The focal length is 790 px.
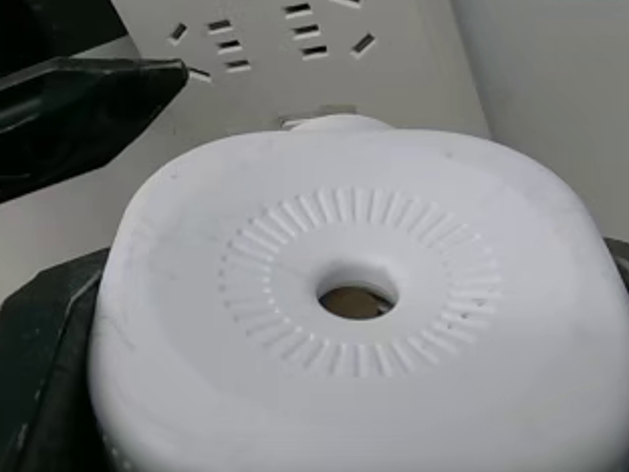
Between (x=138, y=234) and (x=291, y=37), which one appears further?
(x=291, y=37)

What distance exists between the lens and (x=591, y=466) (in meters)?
0.067

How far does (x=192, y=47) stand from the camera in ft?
0.702

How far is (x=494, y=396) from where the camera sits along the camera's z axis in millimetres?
69

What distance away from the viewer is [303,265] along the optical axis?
85mm

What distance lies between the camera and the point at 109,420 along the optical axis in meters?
0.071

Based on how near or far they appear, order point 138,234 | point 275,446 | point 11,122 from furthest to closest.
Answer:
point 11,122, point 138,234, point 275,446

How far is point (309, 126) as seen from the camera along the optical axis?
0.110 meters

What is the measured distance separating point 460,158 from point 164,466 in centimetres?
5.2

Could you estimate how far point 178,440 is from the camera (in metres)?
0.066

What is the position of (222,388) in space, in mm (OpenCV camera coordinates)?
(-8, 13, 69)

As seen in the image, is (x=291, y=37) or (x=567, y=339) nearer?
(x=567, y=339)

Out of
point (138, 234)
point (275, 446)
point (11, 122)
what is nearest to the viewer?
point (275, 446)

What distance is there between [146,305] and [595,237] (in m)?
0.050

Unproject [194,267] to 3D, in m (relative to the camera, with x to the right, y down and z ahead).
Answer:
(-0.013, 0.003, 0.082)

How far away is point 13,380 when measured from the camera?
0.225 feet

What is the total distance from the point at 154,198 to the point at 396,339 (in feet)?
0.113

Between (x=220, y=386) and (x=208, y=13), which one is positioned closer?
(x=220, y=386)

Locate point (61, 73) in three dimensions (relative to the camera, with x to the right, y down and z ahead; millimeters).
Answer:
(-60, -38, 181)

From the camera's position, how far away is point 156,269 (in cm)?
8.1

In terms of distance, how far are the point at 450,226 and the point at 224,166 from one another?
29 mm

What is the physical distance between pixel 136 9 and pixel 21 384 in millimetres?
163
